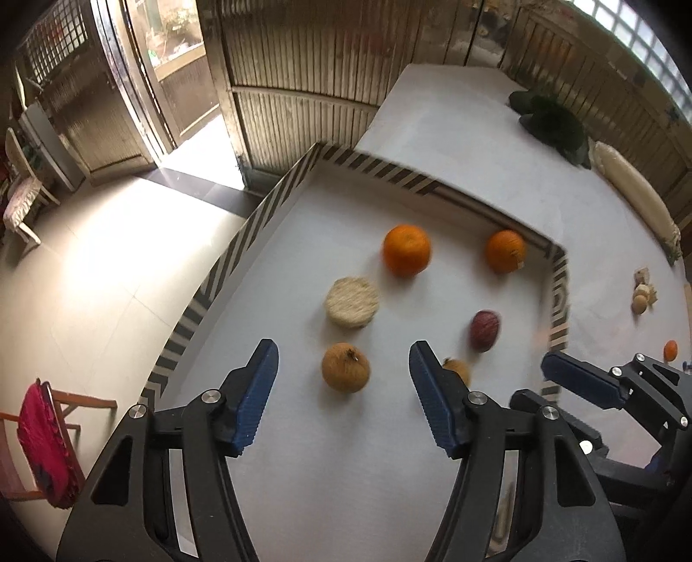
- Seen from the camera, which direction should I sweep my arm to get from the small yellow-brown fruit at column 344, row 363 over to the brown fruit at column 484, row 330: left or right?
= right
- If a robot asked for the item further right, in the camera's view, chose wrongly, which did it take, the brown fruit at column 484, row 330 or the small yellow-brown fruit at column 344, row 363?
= the small yellow-brown fruit
